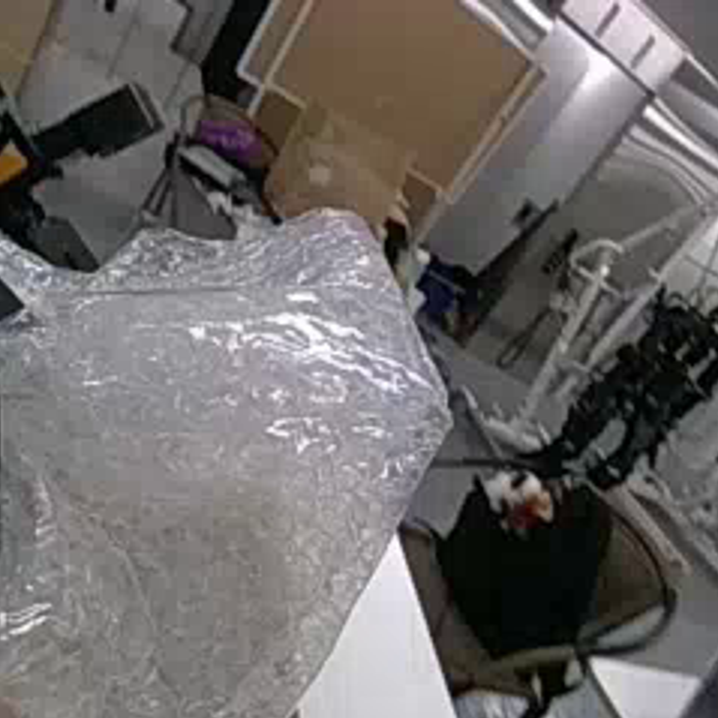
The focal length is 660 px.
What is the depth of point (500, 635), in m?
1.368
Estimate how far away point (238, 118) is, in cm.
317.9
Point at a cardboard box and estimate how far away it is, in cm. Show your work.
Location: (340, 169)
Endpoints: (281, 150), (391, 205)
Span in pixels = sqrt((391 - 281)**2 + (205 - 150)**2) = 123 px
Real span ~ 36.8 cm
Distance from the camera = focal length * real span / span in pixels = 660 * 36.8 / 123 = 197.5 cm
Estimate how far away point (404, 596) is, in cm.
69.3
